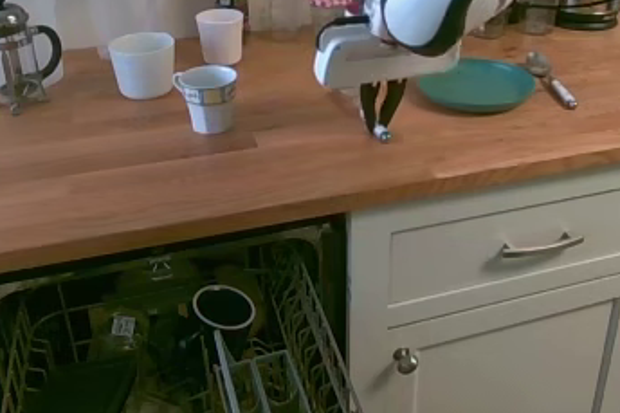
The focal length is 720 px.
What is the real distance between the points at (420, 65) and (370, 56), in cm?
7.8
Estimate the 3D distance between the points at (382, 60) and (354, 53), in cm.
4.4
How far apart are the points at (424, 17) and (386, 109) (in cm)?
29.6
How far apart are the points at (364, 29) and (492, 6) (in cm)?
18.5
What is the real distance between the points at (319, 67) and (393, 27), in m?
0.185
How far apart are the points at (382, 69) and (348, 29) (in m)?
0.078
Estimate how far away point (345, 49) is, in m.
0.900
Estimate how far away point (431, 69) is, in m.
0.971
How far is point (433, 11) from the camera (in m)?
0.722
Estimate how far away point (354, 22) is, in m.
0.895
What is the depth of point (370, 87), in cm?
96.5
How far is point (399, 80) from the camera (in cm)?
97.4
